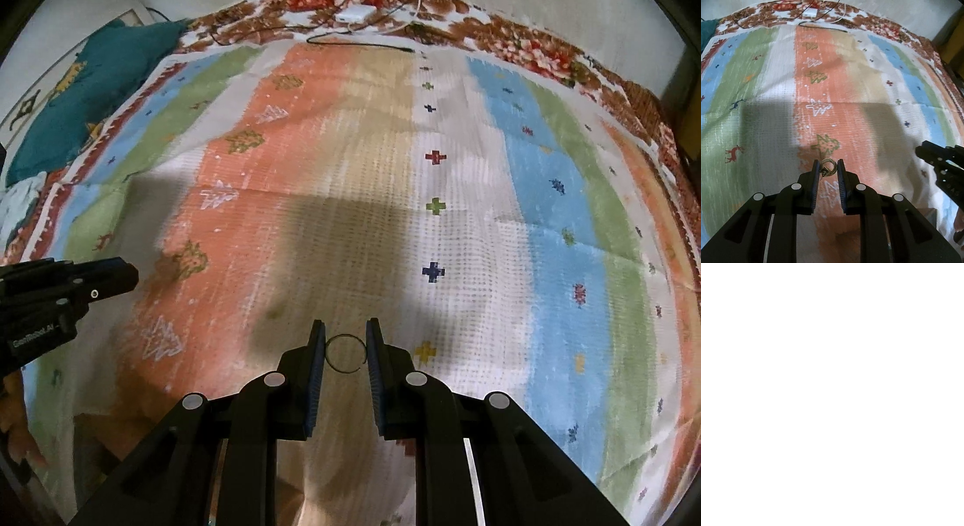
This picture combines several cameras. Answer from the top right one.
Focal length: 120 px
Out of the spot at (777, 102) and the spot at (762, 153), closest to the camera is the spot at (762, 153).
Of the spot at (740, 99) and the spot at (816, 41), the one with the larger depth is the spot at (816, 41).
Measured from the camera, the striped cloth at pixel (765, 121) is 17.2 centimeters away.
